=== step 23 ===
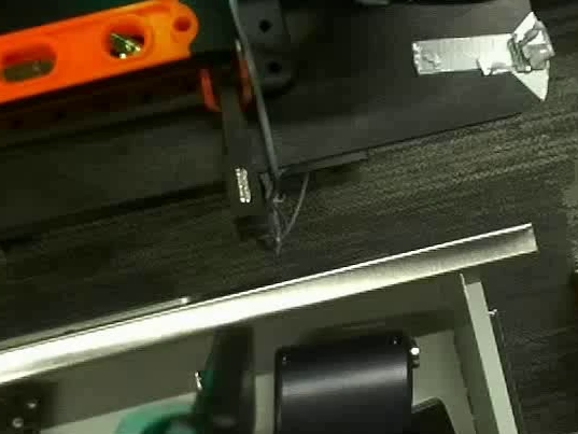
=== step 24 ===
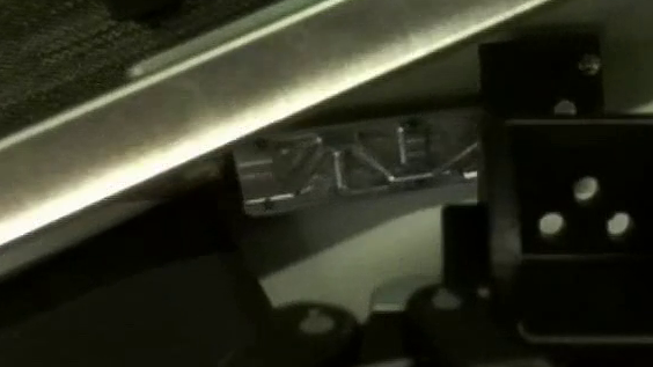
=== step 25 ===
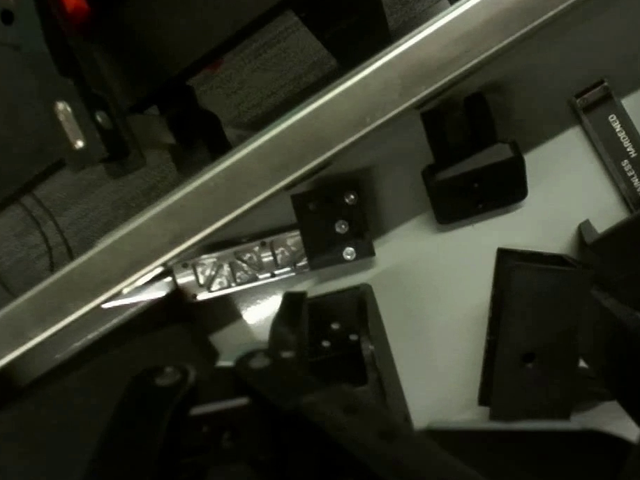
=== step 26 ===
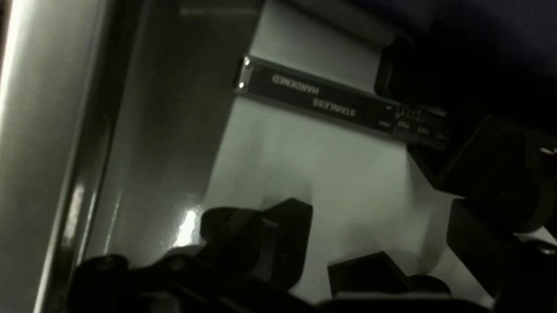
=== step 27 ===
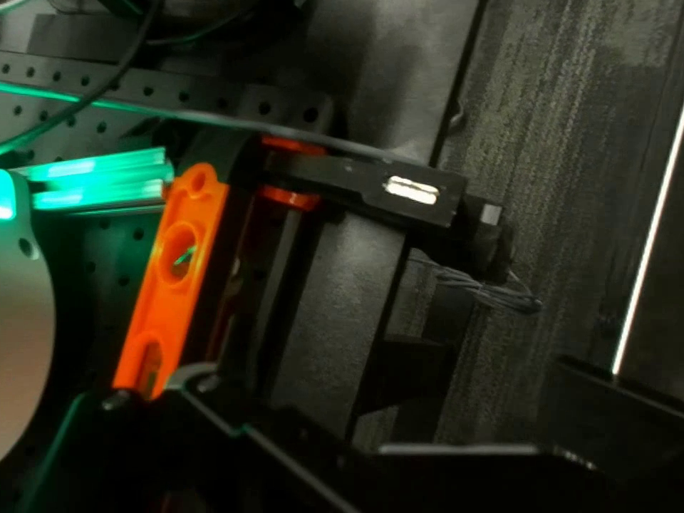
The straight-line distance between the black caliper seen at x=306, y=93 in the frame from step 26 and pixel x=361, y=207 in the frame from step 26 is 2.5 inches.
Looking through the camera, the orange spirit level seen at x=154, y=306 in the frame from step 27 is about 9.0 inches away.
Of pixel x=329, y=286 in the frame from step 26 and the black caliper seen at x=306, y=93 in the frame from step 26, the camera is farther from pixel x=329, y=286 in the frame from step 26.
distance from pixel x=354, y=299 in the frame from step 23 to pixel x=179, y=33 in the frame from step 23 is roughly 7.1 inches
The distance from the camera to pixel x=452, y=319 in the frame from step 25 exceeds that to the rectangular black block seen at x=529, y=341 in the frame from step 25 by 1.5 inches.
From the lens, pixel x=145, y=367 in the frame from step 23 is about 18.7 inches away.
